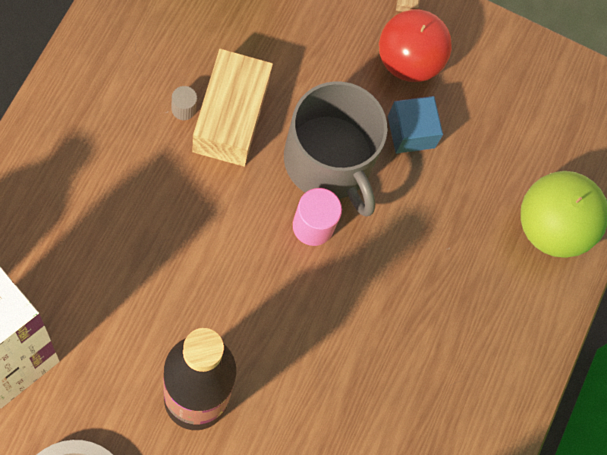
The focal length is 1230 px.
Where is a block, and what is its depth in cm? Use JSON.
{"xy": [231, 108], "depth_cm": 118.4}
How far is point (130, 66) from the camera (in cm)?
123.7
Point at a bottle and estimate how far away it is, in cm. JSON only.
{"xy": [198, 380], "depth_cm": 96.8}
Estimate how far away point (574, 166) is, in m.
1.256
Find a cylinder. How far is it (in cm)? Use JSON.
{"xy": [316, 216], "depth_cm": 115.1}
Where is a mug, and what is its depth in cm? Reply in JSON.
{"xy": [336, 141], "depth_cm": 123.2}
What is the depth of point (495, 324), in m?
1.197
